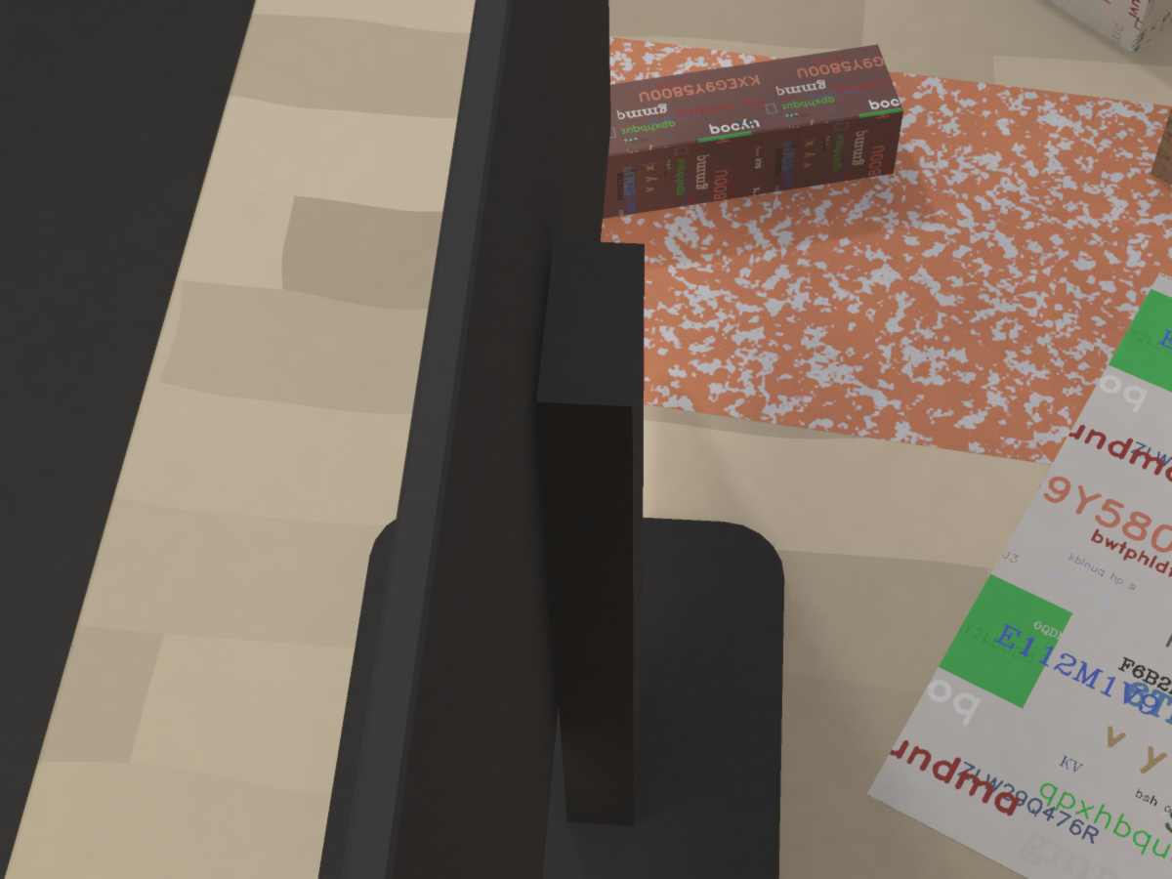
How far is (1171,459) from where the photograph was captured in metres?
0.821

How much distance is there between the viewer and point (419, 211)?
910 mm

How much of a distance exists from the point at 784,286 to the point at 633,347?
1.245 ft

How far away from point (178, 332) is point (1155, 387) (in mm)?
434

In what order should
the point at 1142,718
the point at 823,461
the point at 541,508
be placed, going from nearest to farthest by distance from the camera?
the point at 541,508 < the point at 1142,718 < the point at 823,461

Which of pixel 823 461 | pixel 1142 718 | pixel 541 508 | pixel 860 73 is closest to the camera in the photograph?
pixel 541 508

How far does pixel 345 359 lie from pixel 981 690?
0.312 m

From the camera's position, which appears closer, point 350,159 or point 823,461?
point 823,461

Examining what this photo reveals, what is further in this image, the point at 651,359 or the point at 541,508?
the point at 651,359

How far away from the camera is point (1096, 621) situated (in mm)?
778

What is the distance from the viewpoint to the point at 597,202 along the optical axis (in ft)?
2.453

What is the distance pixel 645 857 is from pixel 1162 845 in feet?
0.637

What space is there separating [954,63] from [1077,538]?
27.7 centimetres

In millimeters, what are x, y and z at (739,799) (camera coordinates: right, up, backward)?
(58, -135, -727)

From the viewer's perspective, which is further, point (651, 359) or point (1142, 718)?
point (651, 359)

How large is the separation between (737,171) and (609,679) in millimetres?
341

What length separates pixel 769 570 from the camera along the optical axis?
2.571ft

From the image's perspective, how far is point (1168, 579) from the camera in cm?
78.8

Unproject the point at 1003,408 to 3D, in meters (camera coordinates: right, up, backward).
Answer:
(0.181, 0.013, -0.838)

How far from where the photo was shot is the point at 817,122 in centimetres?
87.8

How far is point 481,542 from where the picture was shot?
402mm

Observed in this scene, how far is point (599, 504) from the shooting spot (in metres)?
0.540

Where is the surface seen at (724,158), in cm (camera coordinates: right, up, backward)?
(6.3, 12.9, -88.5)
